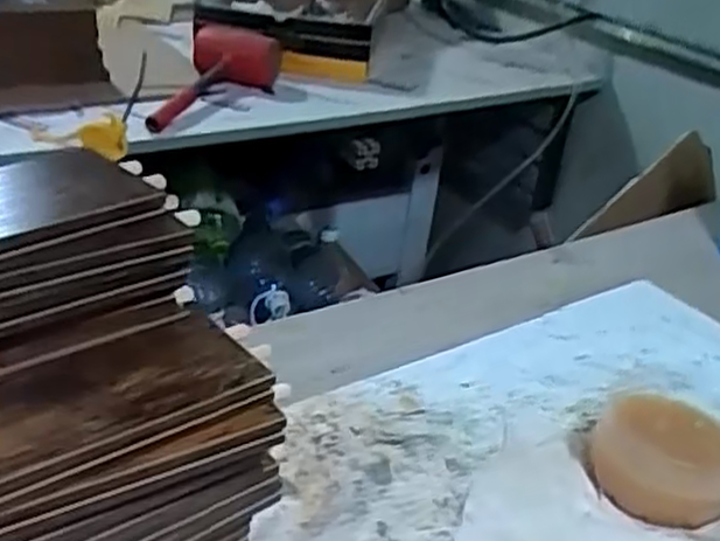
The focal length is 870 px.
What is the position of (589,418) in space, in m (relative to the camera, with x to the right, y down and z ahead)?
(0.184, 0.119, 0.698)

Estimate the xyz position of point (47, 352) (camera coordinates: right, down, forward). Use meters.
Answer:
(-0.140, 0.037, 0.386)

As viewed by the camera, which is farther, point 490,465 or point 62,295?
point 490,465

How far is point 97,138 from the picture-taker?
1301mm

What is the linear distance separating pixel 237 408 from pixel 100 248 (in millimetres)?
93

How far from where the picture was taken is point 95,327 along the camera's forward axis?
400 mm

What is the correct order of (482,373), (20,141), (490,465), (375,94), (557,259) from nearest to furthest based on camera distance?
(490,465), (482,373), (557,259), (20,141), (375,94)

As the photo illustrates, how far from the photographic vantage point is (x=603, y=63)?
5.441ft

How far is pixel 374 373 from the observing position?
0.734 meters

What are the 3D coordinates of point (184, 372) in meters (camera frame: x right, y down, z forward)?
(-0.079, 0.046, 0.390)

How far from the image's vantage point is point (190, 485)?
388 millimetres

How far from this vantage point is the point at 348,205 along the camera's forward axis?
195.1 centimetres

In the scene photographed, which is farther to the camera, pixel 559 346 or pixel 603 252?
pixel 603 252

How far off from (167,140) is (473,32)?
64.0cm

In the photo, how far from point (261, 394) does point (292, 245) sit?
1310mm

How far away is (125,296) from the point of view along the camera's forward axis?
0.405 m

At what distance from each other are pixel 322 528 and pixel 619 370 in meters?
0.325

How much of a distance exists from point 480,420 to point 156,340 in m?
0.341

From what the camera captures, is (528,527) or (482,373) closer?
(528,527)

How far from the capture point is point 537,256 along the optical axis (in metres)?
0.940

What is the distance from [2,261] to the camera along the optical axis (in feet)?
1.156

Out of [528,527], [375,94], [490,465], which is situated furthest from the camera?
[375,94]

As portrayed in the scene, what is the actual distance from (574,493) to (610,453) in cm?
4.4
